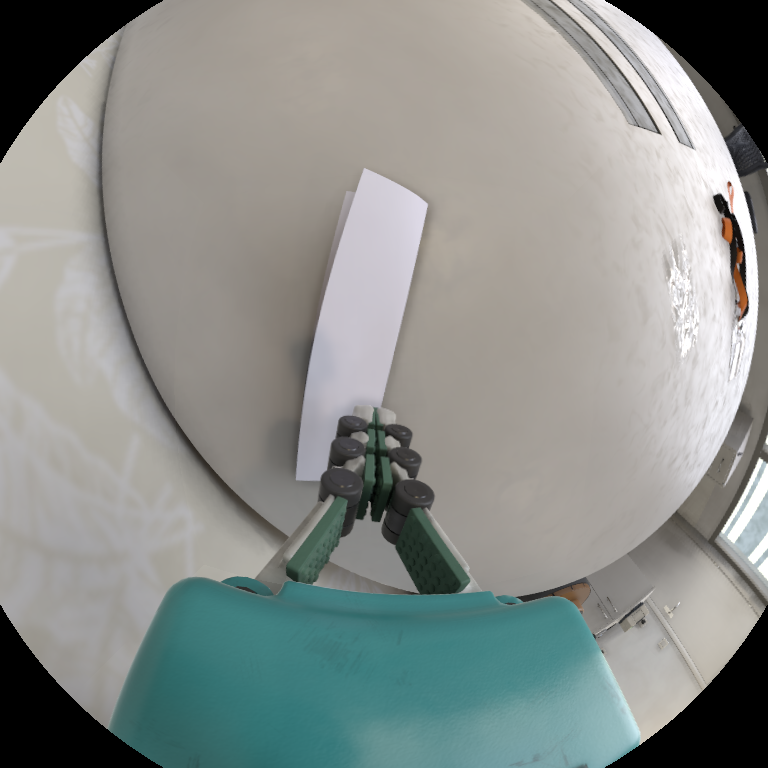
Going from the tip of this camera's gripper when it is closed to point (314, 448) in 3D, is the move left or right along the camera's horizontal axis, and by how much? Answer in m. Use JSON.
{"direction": "left", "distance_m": 0.044}

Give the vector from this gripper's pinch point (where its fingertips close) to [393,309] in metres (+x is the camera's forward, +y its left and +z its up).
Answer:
(0.020, -0.013, 0.077)

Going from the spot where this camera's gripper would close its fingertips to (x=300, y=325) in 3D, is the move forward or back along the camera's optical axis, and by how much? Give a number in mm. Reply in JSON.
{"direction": "forward", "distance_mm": 27}

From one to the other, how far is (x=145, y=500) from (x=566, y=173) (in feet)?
1.43

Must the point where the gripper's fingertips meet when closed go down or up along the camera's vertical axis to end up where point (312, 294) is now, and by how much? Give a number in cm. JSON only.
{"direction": "up", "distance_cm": 8.9}

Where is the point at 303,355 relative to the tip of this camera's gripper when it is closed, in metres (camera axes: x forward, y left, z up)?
(0.033, 0.049, 0.049)

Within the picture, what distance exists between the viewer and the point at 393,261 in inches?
5.87

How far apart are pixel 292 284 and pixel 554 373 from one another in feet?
0.71

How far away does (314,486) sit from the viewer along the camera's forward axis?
213mm

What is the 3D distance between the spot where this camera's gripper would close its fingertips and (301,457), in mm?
71

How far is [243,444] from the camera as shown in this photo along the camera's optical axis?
0.20 metres

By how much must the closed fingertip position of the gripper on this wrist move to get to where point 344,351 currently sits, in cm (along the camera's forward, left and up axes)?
(1.8, 1.8, 4.9)

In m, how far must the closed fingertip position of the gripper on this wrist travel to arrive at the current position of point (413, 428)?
0.06

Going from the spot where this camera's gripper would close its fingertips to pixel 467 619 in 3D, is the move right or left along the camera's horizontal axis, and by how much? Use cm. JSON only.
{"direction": "right", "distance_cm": 2.2}

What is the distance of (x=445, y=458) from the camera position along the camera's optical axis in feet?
0.69

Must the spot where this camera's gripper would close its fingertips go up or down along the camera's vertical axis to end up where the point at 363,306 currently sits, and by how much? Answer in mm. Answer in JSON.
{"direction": "up", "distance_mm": 76}

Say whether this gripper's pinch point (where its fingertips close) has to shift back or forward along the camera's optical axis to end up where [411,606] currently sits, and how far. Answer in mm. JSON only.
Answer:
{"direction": "back", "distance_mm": 109}

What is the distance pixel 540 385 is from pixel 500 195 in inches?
6.09

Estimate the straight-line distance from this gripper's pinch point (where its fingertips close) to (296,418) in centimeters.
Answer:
7.6

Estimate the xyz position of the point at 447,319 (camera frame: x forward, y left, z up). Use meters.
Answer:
(0.177, -0.044, 0.045)
